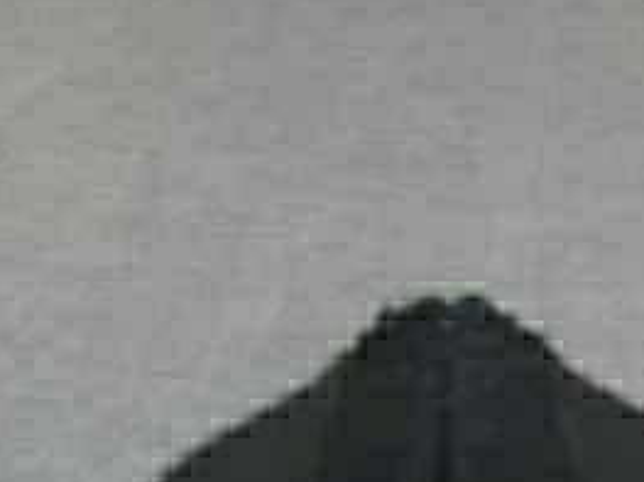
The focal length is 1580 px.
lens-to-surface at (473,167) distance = 300cm
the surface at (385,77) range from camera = 348cm
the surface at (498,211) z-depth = 280cm
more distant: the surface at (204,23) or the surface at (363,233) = the surface at (204,23)
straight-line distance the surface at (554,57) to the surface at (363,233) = 104cm
